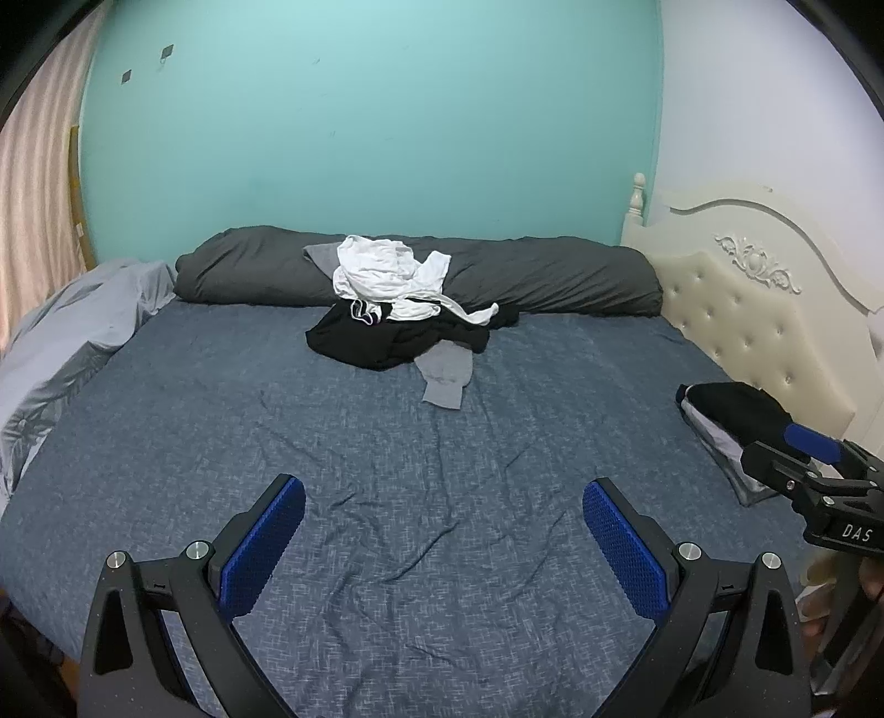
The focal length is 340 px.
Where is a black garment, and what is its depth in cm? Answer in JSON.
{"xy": [385, 345], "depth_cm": 75.5}
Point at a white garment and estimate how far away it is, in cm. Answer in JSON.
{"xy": [379, 270], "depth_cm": 89.6}
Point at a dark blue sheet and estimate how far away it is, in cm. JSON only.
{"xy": [443, 579], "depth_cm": 38.2}
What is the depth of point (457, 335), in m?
0.858
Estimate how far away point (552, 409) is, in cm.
68.0
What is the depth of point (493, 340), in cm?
90.7
